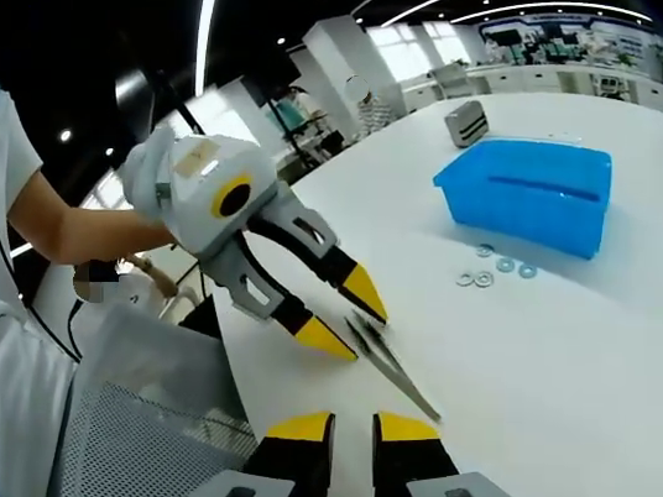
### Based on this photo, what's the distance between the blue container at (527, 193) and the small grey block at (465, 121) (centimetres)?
~31.1 centimeters

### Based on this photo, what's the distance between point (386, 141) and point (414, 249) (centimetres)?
~54.9 centimeters

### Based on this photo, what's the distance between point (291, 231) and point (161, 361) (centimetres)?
~21.2 centimeters

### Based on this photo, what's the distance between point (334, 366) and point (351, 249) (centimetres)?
~15.5 centimeters

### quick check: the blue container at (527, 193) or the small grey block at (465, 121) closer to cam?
the blue container

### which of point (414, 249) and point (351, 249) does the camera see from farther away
point (351, 249)

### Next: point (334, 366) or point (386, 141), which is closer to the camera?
point (334, 366)

